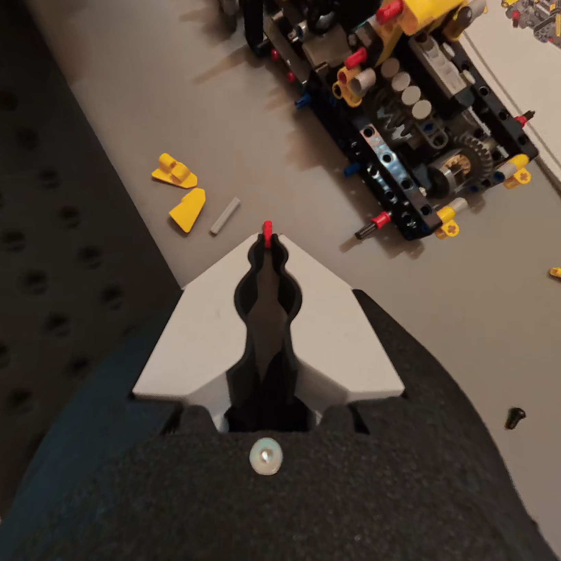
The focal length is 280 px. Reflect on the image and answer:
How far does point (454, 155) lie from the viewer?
0.468ft

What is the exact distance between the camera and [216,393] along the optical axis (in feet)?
0.22

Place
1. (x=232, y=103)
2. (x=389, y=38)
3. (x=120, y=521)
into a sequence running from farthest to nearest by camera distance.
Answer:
(x=232, y=103) → (x=389, y=38) → (x=120, y=521)

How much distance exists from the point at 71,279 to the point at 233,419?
0.10 metres

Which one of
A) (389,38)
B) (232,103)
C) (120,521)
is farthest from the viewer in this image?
(232,103)

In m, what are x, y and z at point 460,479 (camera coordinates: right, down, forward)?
(0.032, 0.035, 0.053)

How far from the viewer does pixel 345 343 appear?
3.06 inches

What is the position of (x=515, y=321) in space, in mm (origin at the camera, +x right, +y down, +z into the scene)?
(134, 23, 166)

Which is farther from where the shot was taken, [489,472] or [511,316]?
[511,316]

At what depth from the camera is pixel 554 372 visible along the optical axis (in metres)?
0.17

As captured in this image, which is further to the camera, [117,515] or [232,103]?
[232,103]

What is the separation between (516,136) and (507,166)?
1.6cm

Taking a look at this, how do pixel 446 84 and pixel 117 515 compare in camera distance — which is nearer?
pixel 117 515

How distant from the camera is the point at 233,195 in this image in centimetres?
15.3

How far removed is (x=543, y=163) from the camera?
171 mm

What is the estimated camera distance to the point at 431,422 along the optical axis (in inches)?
2.41

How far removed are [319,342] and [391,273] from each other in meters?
0.10

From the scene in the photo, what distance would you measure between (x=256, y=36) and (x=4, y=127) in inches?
5.33

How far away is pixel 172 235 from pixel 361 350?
117 mm

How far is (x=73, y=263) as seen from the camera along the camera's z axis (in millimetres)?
121

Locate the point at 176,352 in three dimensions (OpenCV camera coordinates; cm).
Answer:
(-2.8, 1.9, 7.4)

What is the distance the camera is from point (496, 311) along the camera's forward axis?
16.5 centimetres

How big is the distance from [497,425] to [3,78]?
0.31m
